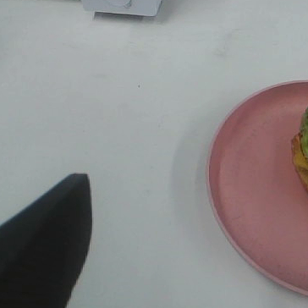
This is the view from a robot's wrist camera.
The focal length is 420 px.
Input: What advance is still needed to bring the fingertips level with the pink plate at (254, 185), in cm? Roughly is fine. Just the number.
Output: 23
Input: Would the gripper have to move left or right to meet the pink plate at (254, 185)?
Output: right
